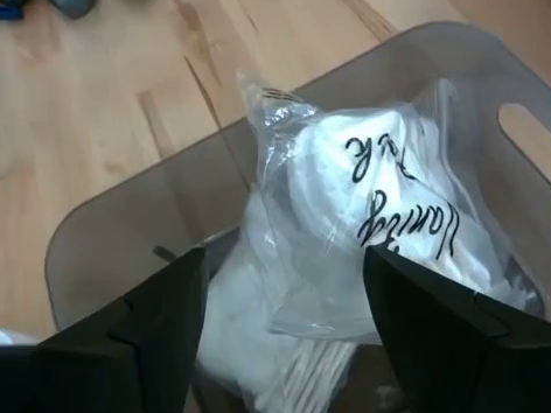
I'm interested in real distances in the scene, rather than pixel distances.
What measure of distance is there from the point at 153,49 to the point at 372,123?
21.4 centimetres

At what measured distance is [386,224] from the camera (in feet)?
0.440

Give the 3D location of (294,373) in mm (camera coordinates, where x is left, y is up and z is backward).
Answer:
(-8, -71, -161)

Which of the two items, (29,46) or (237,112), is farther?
(29,46)

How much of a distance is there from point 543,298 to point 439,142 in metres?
0.095

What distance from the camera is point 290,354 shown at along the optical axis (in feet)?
0.528

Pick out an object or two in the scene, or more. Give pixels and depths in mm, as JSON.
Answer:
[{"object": "grey tray", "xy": [494, 65], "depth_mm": 147}, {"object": "white packet", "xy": [377, 217], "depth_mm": 133}]

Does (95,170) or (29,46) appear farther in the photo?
(29,46)

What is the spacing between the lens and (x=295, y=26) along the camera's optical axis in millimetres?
270

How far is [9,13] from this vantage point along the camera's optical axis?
320mm

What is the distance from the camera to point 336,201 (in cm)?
13.2

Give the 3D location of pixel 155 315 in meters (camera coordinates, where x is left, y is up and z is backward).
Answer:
(0.021, -0.019, -0.066)

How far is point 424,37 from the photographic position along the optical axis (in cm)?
15.4

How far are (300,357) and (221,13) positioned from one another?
25.1cm

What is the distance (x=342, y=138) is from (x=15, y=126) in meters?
0.269

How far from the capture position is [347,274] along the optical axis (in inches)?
5.26

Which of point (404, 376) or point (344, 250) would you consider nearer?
point (404, 376)

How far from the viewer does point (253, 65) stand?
263mm
